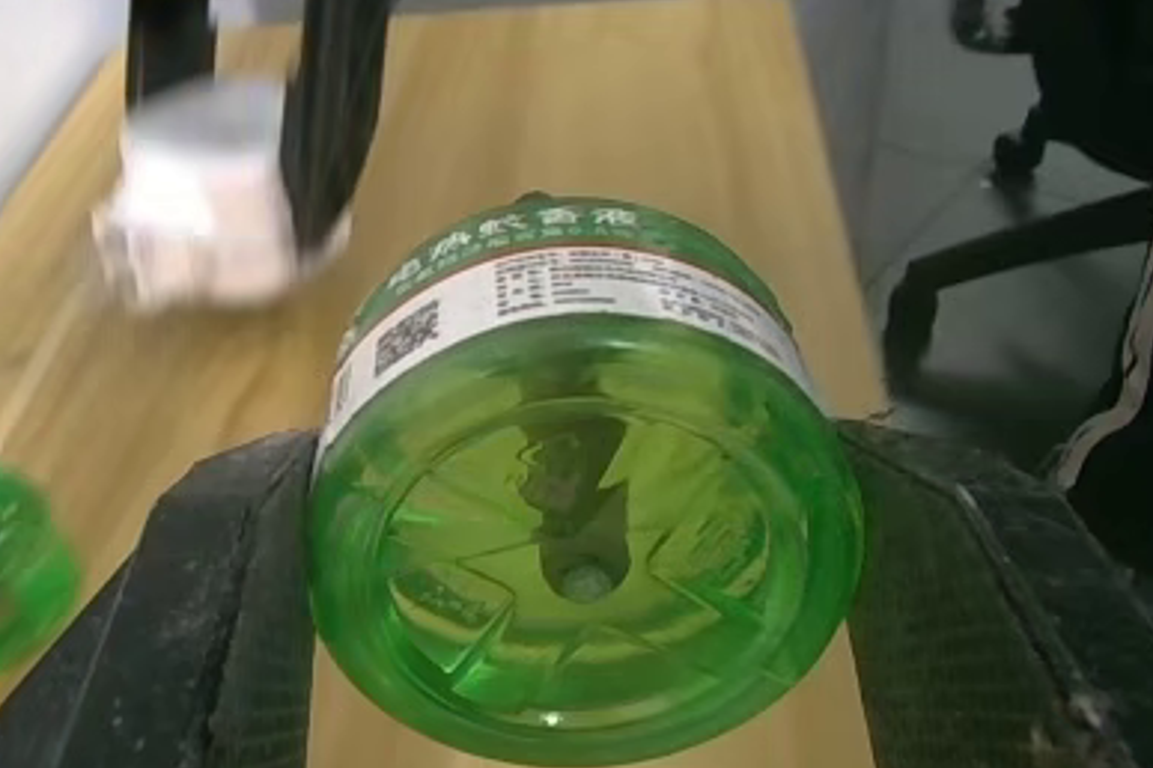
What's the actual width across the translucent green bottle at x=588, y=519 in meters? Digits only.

0.040

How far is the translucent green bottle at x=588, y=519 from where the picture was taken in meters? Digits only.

0.089

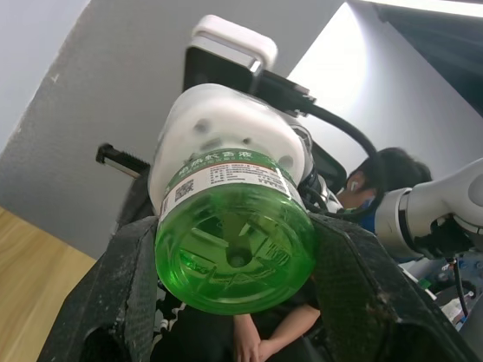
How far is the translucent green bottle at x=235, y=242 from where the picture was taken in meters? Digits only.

0.094

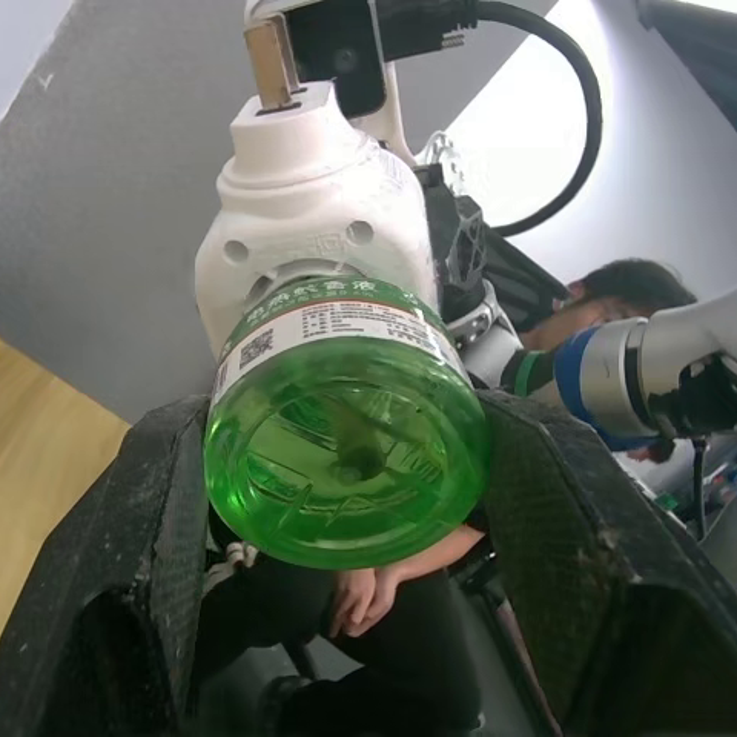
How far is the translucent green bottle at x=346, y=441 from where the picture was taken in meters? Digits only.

0.095

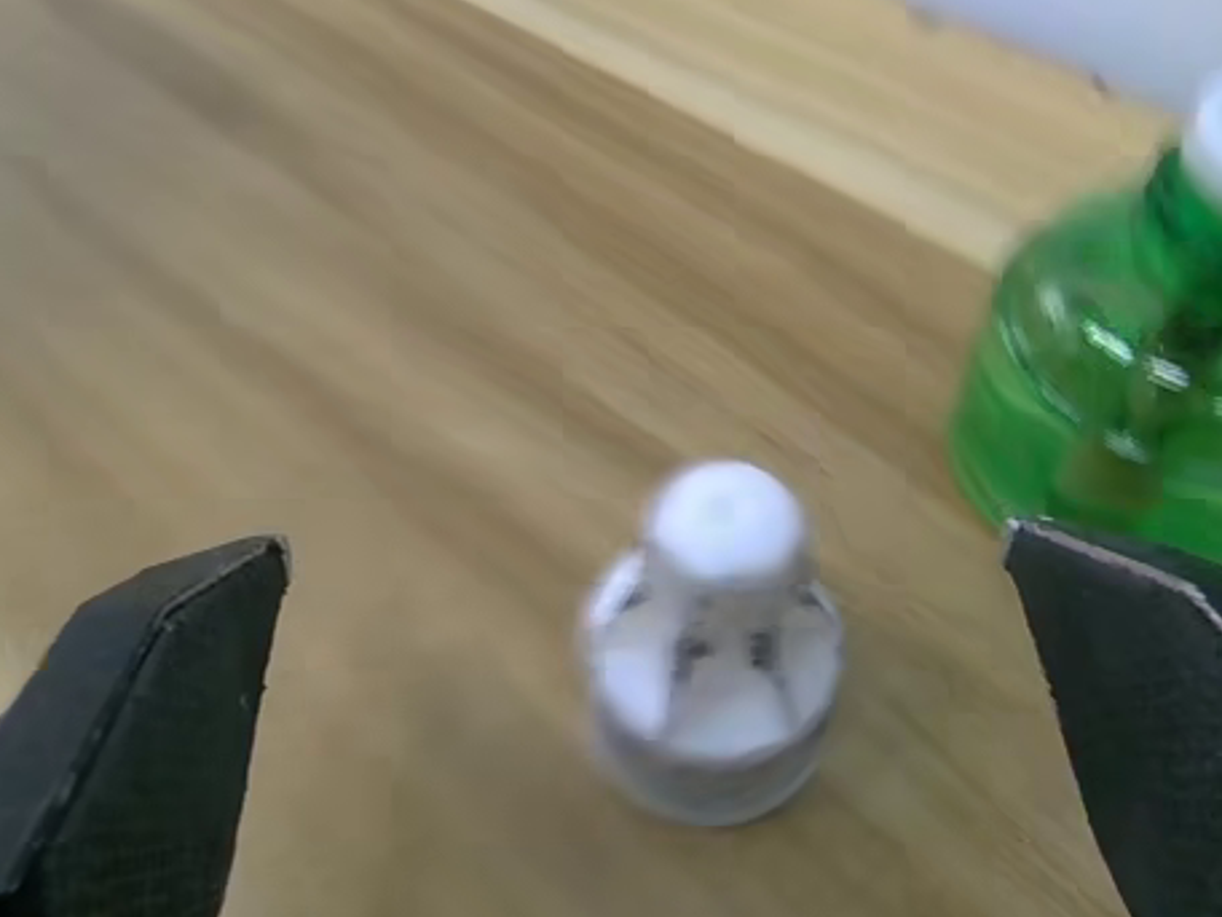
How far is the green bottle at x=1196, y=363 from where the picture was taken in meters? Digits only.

0.110

